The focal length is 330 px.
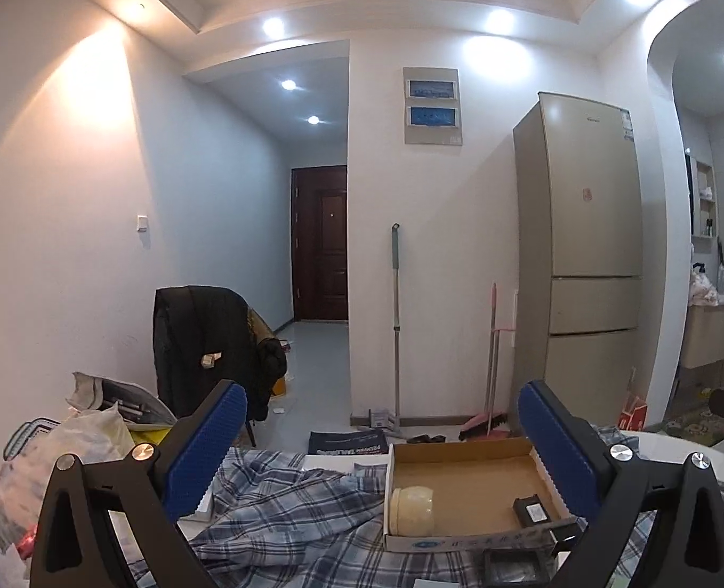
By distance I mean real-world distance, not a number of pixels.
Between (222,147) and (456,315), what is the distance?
240.1 centimetres

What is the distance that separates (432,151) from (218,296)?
1.31 m

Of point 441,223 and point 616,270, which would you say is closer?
point 616,270

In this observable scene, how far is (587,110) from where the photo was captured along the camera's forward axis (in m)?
1.02

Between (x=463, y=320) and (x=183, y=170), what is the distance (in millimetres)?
2148

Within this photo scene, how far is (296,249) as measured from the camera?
445.9 centimetres

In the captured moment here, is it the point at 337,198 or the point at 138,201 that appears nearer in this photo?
the point at 138,201

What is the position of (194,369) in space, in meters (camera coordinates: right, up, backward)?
(-0.778, -0.347, -1.348)

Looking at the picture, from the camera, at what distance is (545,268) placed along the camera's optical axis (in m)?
1.26

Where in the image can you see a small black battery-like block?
(533, 511)

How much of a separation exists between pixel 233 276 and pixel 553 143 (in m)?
2.73

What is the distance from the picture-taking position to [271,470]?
432mm

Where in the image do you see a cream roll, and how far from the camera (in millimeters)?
(410,508), 298 millimeters

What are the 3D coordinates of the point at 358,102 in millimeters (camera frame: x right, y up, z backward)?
(-38, 1092, -1643)

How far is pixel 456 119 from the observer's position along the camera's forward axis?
5.178ft

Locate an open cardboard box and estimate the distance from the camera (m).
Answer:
(480,482), 0.400 m

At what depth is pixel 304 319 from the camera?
4.57 metres

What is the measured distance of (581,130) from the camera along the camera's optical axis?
1050 millimetres

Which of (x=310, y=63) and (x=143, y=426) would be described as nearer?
(x=143, y=426)

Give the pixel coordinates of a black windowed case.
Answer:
(514, 570)

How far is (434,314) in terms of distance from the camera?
1.74 meters
